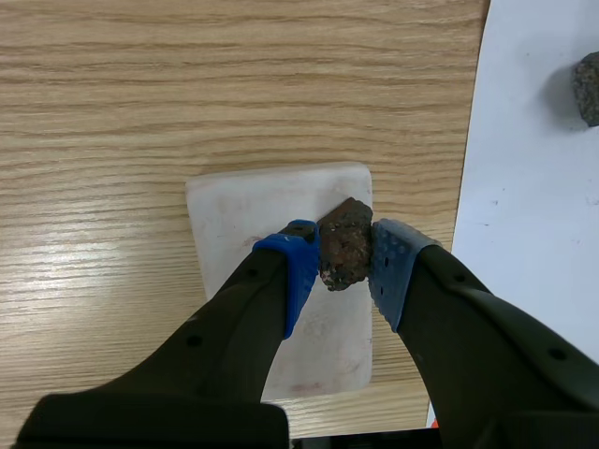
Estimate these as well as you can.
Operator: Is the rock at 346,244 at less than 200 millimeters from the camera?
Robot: yep
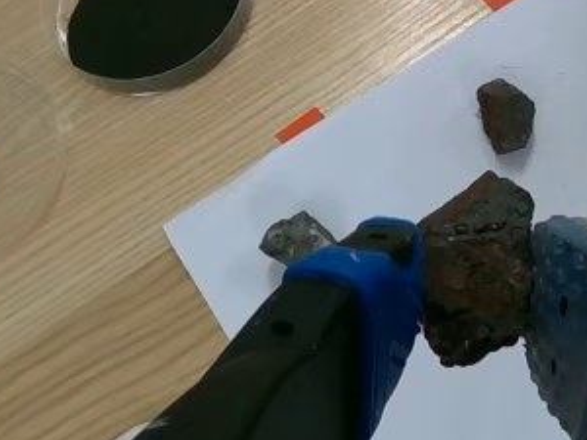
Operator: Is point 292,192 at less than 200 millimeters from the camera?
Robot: nope
